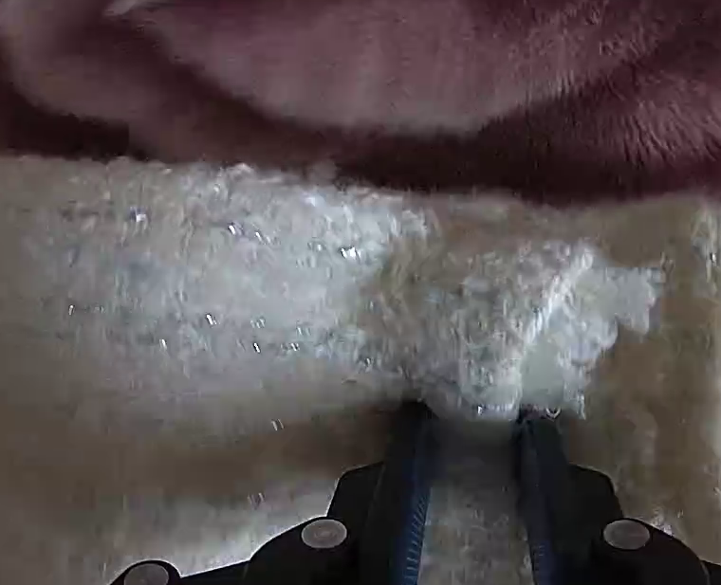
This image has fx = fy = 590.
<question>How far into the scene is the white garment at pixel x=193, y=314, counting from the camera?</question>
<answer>The white garment at pixel x=193, y=314 has a depth from the camera of 123 mm.</answer>
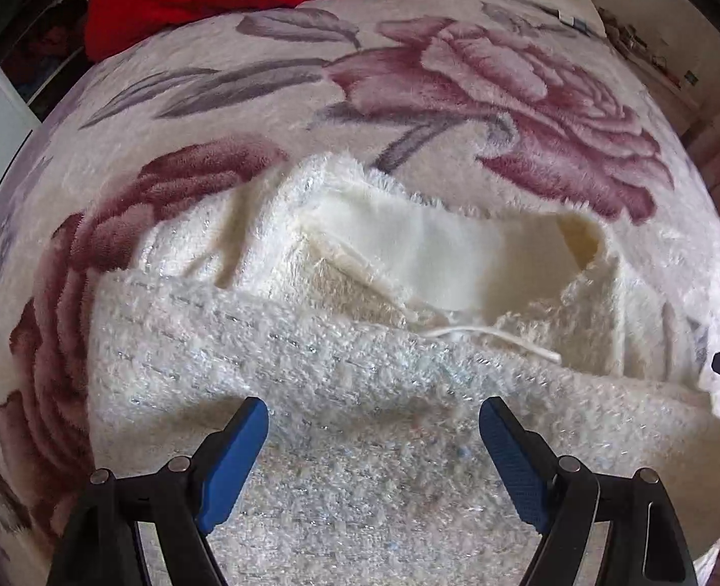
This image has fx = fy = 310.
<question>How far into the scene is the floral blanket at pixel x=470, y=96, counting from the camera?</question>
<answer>The floral blanket at pixel x=470, y=96 has a depth from the camera of 269 mm.</answer>
